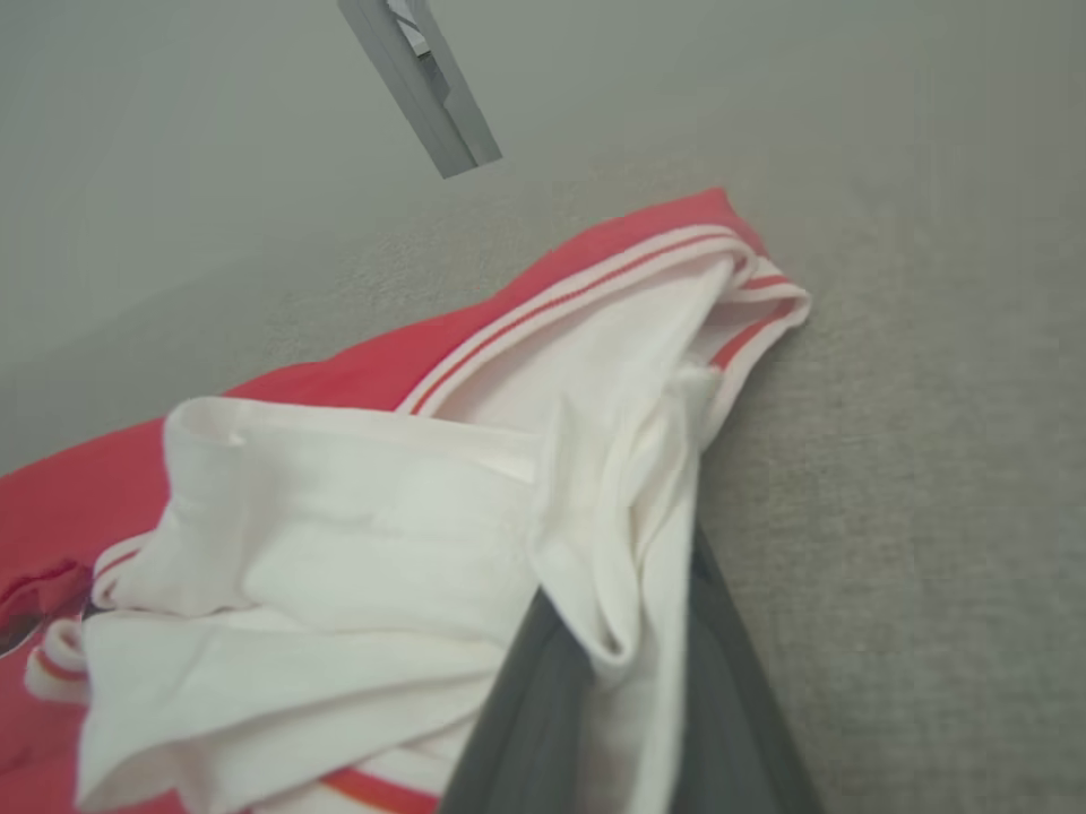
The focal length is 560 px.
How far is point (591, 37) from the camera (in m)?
0.489
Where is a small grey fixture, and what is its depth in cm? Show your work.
Pixel: (421, 71)
Edge pixels: (393, 94), (454, 57)
Size in the image = √((454 - 393)² + (94 - 57)²) = 71 px
True size ≈ 7.0 cm
Depth = focal length · true size / size in the image = 560 · 7.0 / 71 = 55.2 cm
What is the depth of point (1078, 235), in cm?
12.1
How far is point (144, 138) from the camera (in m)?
0.579
